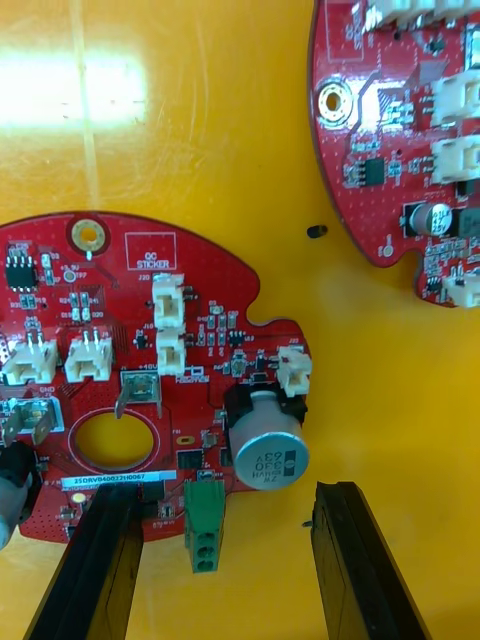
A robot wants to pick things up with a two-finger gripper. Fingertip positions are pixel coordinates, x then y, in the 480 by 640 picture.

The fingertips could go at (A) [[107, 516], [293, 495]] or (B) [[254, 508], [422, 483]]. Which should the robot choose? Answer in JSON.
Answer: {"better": "A", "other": "misses"}

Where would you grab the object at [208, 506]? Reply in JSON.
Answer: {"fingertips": [[142, 521], [262, 506]]}

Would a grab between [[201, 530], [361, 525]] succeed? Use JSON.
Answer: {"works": false, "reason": "misses"}

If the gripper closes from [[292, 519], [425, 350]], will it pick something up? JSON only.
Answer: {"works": false, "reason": "misses"}

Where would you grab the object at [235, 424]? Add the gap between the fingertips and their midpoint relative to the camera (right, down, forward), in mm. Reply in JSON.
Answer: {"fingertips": [[162, 418], [354, 418]], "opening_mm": 46, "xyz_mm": [8, 25, 92]}

